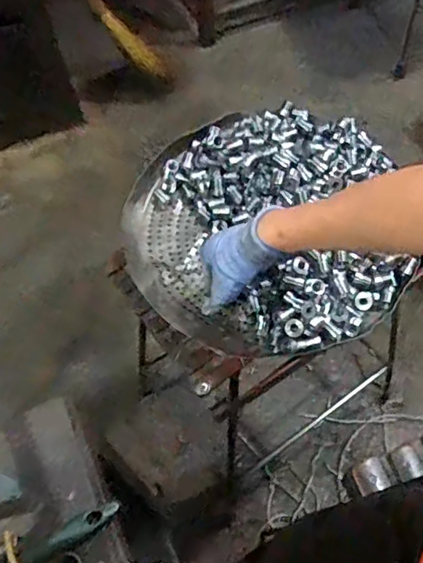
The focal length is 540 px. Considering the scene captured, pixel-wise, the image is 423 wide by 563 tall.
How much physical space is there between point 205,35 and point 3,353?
1446 millimetres

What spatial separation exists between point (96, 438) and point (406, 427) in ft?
2.340

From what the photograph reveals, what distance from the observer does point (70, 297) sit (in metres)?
1.530

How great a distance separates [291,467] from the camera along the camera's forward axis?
121.5 centimetres

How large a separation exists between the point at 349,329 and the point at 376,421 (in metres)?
0.709

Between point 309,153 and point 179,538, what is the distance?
873 millimetres

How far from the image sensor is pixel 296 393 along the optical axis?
131.1 centimetres

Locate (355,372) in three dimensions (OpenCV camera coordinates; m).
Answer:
(0.354, 0.223, 1.296)

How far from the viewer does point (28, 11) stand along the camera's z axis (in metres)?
1.634

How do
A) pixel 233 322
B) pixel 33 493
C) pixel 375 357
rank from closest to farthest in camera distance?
pixel 33 493 → pixel 233 322 → pixel 375 357

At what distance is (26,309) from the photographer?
59.86 inches

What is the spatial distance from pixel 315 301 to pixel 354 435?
0.726 meters

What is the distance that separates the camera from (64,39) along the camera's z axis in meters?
1.710

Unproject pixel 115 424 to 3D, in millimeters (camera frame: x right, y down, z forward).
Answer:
(-219, 335, 1305)

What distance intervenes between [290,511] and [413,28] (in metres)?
1.653

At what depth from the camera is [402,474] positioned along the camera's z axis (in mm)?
622

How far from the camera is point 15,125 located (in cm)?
185.6

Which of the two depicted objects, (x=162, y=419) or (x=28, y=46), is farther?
(x=28, y=46)

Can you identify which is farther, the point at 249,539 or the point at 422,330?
the point at 422,330

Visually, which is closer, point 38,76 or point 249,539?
point 249,539

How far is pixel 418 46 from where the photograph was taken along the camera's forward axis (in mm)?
1911

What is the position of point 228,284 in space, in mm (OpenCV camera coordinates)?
(20, 3, 566)

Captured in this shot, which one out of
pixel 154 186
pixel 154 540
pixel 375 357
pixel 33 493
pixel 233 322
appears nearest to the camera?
pixel 33 493
